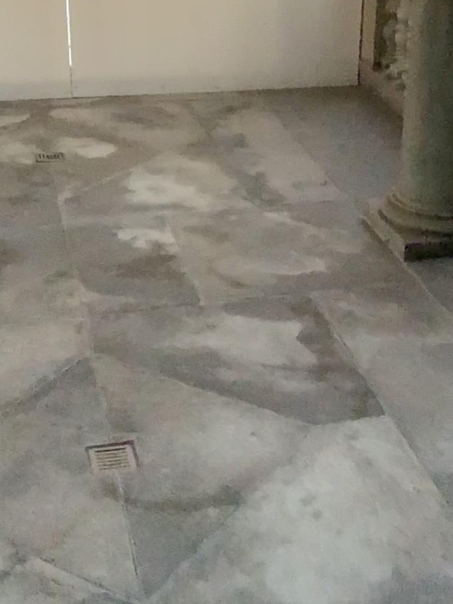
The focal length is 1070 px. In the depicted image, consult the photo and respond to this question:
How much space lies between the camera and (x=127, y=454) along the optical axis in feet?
11.9

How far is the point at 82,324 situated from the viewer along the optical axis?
4.39 meters

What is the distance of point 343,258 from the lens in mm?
4922

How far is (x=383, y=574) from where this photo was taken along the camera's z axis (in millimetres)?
3095

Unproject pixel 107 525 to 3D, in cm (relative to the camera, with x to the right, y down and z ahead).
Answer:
(-35, 66, 330)

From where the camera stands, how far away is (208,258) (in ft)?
16.1

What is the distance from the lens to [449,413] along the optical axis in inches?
151

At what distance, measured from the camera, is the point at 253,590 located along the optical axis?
120 inches

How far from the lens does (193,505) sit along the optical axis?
3389 mm

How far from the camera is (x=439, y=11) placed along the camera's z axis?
15.0ft
